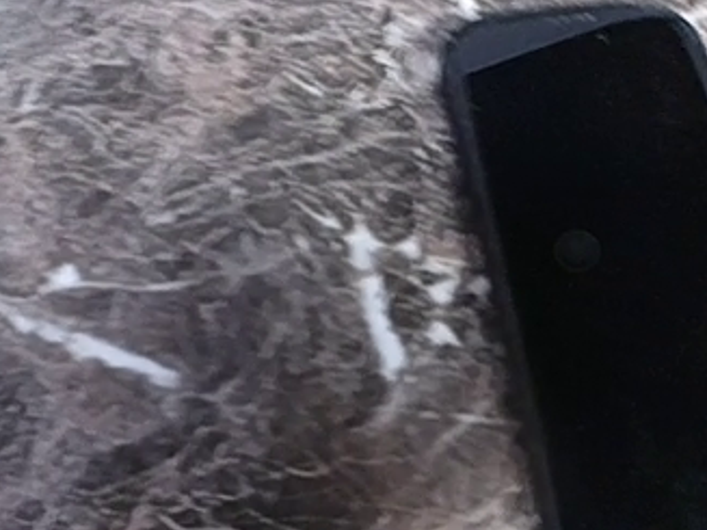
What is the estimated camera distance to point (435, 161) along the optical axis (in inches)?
7.53

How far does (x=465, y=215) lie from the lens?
0.188m

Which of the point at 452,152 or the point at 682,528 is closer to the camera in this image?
the point at 682,528

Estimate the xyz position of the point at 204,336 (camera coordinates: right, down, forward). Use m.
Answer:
(-0.037, 0.017, 0.182)

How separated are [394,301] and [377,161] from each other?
3.7 cm

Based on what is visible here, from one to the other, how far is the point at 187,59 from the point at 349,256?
2.86 inches

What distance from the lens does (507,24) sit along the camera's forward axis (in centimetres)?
18.7

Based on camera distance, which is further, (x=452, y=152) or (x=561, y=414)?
(x=452, y=152)

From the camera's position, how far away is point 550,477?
16.3cm

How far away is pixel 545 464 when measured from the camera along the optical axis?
164mm

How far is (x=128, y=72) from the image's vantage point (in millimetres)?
199

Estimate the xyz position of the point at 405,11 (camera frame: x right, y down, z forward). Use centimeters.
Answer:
(1.4, -7.1, 20.1)

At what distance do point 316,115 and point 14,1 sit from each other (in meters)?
0.105

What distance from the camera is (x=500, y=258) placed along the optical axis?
174mm

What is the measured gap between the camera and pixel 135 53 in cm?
20.0

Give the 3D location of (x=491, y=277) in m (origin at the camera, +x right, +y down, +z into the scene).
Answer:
(0.033, 0.003, 0.176)

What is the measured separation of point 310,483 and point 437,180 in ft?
0.271

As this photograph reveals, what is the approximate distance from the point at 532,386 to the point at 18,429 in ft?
0.430

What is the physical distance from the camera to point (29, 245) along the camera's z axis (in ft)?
0.618
